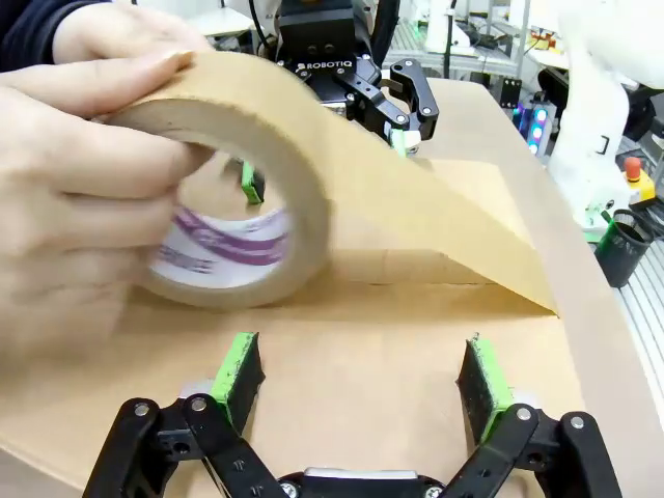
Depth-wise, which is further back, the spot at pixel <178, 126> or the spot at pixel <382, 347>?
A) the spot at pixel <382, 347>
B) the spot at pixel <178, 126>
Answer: A) the spot at pixel <382, 347>
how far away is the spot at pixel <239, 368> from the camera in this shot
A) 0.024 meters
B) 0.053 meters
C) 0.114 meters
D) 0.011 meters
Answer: C) 0.114 meters
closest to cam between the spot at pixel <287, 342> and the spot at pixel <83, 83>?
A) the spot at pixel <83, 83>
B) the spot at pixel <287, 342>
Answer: A) the spot at pixel <83, 83>
